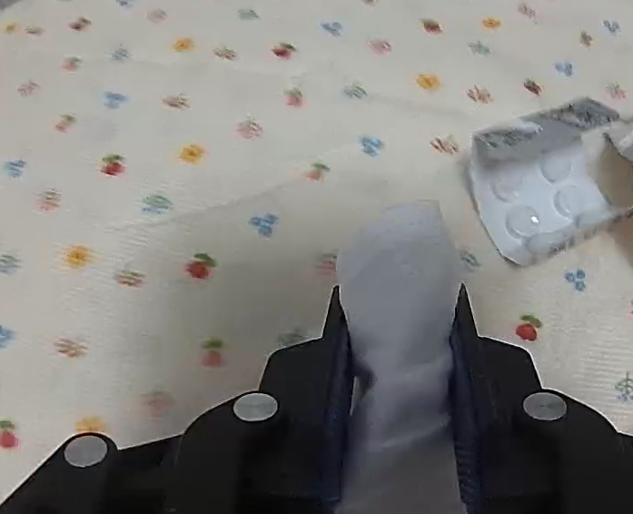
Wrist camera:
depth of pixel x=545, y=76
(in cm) 18.1 cm
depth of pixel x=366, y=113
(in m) 0.173 m
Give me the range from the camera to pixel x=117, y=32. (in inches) 7.7 in
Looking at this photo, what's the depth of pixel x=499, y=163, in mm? 159 mm
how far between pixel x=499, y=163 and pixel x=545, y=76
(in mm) 50 mm
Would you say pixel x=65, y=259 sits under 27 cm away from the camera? yes
